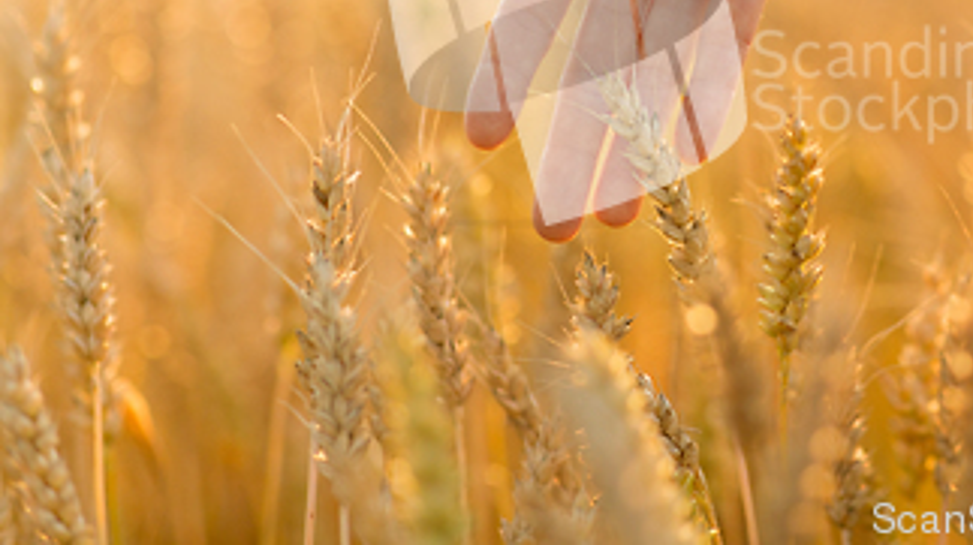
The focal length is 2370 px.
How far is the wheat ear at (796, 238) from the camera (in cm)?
71.8
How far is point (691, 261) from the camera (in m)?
0.711
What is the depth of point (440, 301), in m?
0.714
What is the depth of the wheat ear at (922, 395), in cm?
77.5
